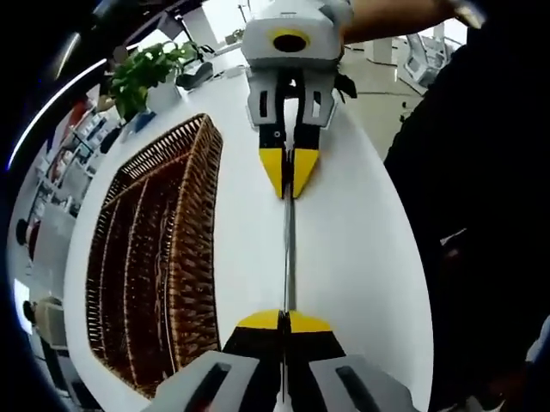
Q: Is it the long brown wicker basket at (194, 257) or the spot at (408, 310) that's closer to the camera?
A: spot at (408, 310)
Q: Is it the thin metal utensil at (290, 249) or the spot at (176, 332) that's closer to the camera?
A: spot at (176, 332)
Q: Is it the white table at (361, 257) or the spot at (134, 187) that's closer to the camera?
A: white table at (361, 257)
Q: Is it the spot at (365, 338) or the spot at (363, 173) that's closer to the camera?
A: spot at (365, 338)
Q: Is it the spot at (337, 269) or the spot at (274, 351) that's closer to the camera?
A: spot at (274, 351)
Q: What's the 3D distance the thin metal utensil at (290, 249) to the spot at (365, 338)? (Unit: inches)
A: 3.9
